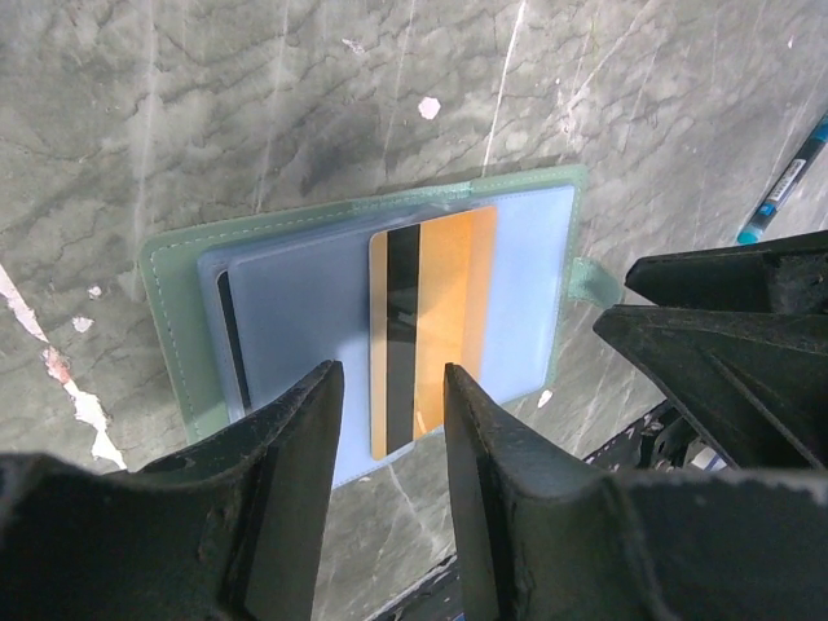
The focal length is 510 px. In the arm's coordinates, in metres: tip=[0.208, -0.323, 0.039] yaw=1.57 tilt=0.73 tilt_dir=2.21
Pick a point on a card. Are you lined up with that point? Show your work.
Card: pixel (430, 265)
Spot straight below the gripper: (379, 348)
Gap right in the picture ~ 0.020 m
Gap up in the picture ~ 0.024 m
Picture right, in the arm's axes = (cos(yaw), sin(yaw)) = (cos(1.57), sin(1.57)) = (0.001, 1.000)
Picture up, in the arm's axes = (-sin(yaw), cos(yaw)) = (-1.000, 0.001)
Move = gap right * picture right + gap up * picture up = 0.020 * (0.001, 1.000) + 0.024 * (-1.000, 0.001) = (-0.024, 0.020) m
Target = tip + move = (0.208, -0.323) + (-0.024, 0.020) = (0.184, -0.303) m
Length of the move = sqrt((-0.024)**2 + 0.020**2) = 0.031 m
Lined up (within 0.02 m)? 0.031 >= 0.02, so no
